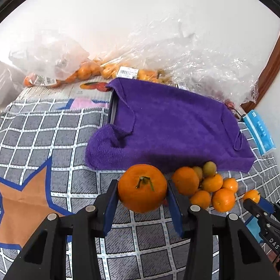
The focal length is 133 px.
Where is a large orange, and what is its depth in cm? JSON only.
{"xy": [142, 188], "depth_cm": 9.3}
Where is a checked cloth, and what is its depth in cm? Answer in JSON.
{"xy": [37, 133], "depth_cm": 18.1}
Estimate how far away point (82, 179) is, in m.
0.157
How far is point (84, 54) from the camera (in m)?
0.248
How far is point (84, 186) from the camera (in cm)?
15.3
